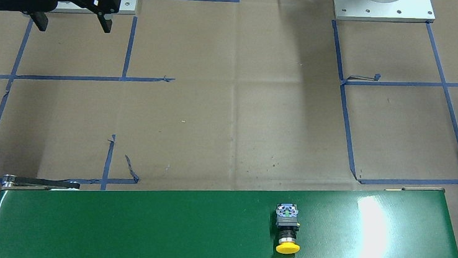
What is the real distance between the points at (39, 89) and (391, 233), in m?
0.78
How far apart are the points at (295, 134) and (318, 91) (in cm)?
12.5
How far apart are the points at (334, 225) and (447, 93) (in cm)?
44.7
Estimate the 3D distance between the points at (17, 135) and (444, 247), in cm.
84.2
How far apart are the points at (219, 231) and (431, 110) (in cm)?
53.9
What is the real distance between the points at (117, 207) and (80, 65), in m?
0.39
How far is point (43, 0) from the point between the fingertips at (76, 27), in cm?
17.2
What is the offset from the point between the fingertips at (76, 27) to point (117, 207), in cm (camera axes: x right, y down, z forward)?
1.5, 28.4, 12.6
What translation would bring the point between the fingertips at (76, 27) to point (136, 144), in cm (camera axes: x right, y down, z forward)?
0.5, 18.5, 26.6
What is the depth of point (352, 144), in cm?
90.8
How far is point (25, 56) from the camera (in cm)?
98.2
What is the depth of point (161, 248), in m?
0.72
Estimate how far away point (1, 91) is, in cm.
93.6
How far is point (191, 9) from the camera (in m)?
1.08
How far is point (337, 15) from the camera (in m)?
1.08
